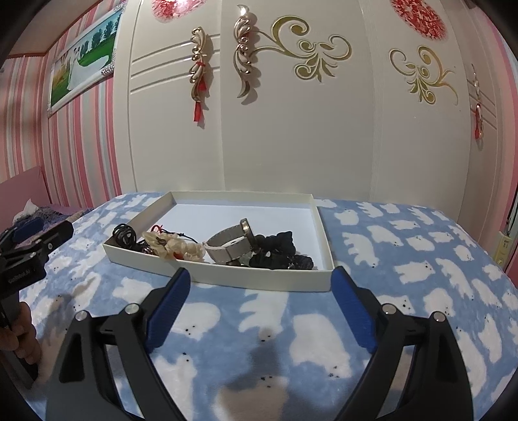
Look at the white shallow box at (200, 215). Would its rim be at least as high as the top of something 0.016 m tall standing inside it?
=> Yes.
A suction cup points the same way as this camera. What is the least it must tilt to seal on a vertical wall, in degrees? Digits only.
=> 25
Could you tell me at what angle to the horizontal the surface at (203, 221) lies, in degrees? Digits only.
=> 1
